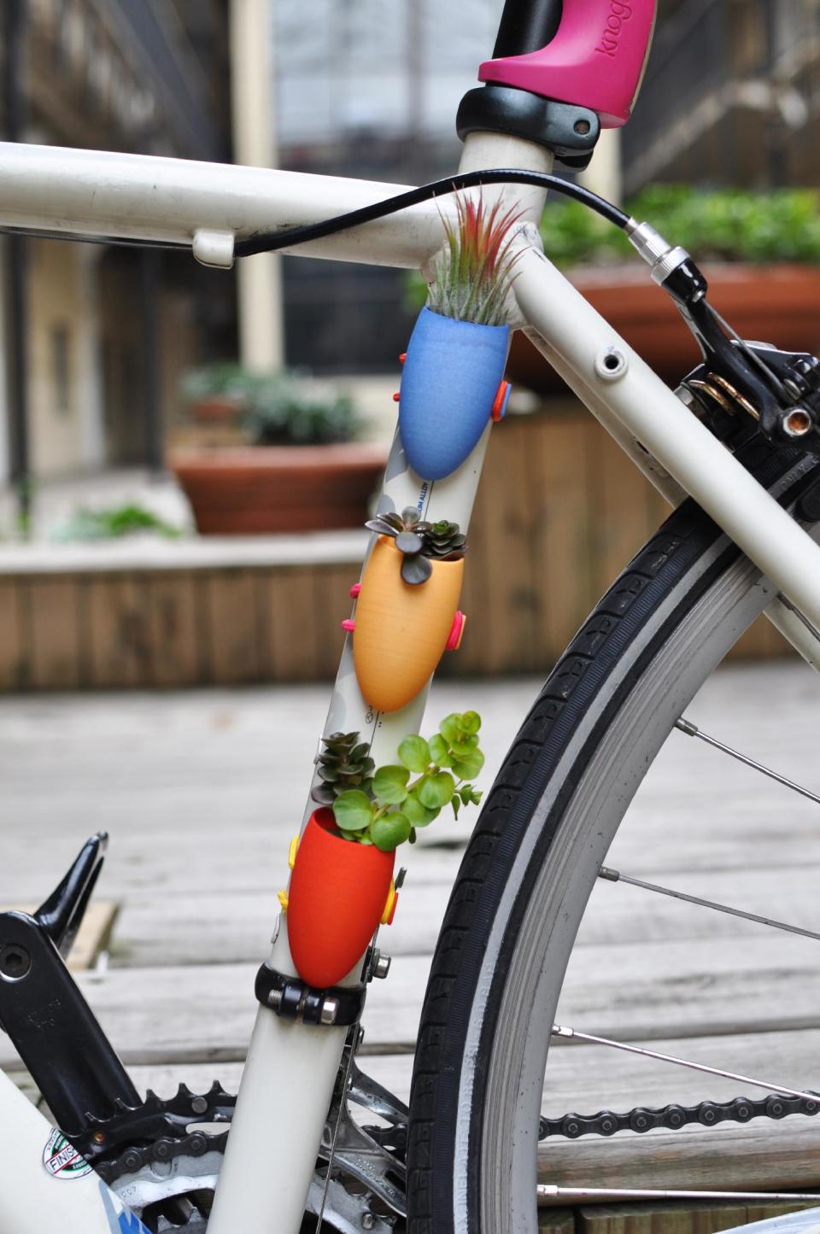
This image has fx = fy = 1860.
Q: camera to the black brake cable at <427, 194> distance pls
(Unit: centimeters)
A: I'd estimate 69.8 centimeters.
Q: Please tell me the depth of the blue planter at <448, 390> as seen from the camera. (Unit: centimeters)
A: Close to 67.7 centimeters.
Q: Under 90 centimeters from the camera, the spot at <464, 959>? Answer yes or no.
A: Yes
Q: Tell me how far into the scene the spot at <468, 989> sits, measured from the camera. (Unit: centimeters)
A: Roughly 70.7 centimeters from the viewpoint.
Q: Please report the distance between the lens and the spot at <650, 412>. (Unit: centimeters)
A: About 69.1 centimeters.
